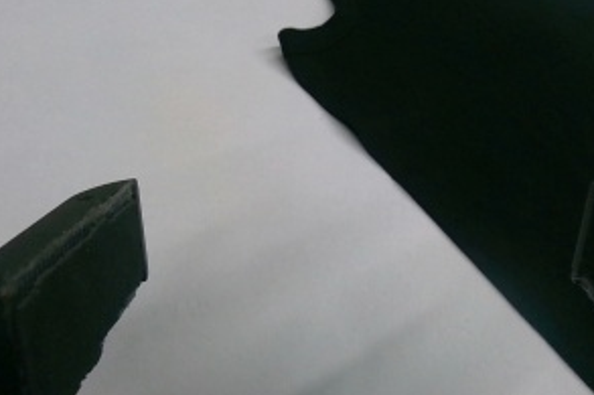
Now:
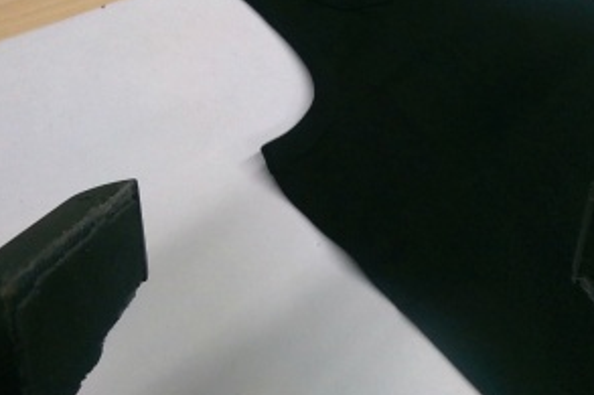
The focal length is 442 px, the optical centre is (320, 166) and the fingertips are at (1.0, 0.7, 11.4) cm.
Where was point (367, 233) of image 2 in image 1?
[370, 117]
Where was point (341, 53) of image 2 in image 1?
out of view
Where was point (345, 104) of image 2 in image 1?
[362, 25]
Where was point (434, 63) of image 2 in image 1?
[450, 13]
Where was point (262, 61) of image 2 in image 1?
out of view
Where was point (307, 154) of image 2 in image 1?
[321, 51]
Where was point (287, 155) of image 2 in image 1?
[303, 46]
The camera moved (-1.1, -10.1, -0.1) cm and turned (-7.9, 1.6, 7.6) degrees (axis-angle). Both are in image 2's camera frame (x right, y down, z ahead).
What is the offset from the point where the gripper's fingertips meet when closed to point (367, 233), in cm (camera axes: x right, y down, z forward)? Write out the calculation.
Match in image 1: (370, 117)
Lens distortion: small
Corrected for the turn = (370, 117) rotated by (7.9, -1.6, -7.6) degrees = (348, 49)
Shift in y = 49 − 233 = -184 px
Pixels from centre = 49 − 166 = -117 px
Depth = (focal length × move down − pixels from centre × move ahead) / shift = (442 × (-10.1) − (-117) × (-0.1)) / (-184) = (-4464.2 − 11.7) / (-184) = -4475.9 / (-184) = 24.3 cm
Right of the camera = (x − centre x) × depth / focal length = (367 − 320) × 24.3 / 442 = 2.6 cm
Down from the camera = (y − centre y) × depth / focal length = (233 − 166) × 24.3 / 442 = 3.7 cm
From the fingertips = (right, down, depth) − fingertips = (2.6, 3.7, 24.3) − (1.0, 0.7, 11.4) = (1.6, 3.0, 12.9) cm
Between the fingers? no
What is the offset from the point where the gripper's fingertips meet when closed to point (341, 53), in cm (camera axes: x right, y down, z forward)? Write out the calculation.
Match in image 1: out of view, so can't triangulate
Depth ≈ 32.2 cm
Right of the camera = (x − centre x) × depth / focal length = (341 − 320) × 32.2 / 442 = 1.5 cm
Down from the camera = (y − centre y) × depth / focal length = (53 − 166) × 32.2 / 442 = -8.2 cm
From the fingertips = (right, down, depth) − fingertips = (1.5, -8.2, 32.2) − (1.0, 0.7, 11.4) = (0.5, -8.9, 20.8) cm
Between the fingers? no
